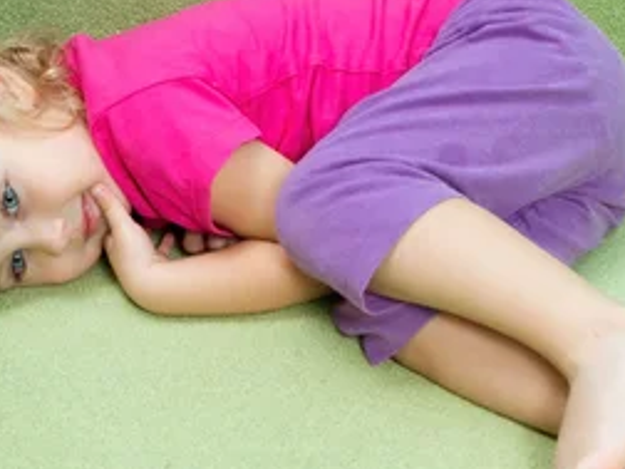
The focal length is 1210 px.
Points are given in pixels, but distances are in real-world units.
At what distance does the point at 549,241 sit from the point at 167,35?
412 millimetres

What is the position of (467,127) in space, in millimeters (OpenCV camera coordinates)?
(132, -90, 1044)

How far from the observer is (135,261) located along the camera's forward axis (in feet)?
3.74

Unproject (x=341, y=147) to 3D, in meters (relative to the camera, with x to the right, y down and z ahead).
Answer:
(0.02, -0.07, 1.02)

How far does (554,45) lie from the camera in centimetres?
110

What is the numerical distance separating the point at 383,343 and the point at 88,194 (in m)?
0.35

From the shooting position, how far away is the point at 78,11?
136 centimetres

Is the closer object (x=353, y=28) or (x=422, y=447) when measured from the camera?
(x=422, y=447)

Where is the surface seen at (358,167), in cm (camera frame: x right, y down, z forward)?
(4, -5, 100)

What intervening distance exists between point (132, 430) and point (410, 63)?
463 mm

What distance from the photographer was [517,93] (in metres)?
1.06

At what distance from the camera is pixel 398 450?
36.6 inches

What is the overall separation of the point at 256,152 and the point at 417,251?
0.23m

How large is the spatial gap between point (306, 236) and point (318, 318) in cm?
13

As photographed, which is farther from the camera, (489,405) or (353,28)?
(353,28)

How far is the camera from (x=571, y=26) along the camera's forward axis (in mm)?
1123

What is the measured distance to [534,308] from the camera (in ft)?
3.07

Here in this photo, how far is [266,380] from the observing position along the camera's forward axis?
1.02m

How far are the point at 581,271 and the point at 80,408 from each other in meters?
0.48

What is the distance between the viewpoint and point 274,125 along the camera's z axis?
3.96 feet

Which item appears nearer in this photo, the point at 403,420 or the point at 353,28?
the point at 403,420
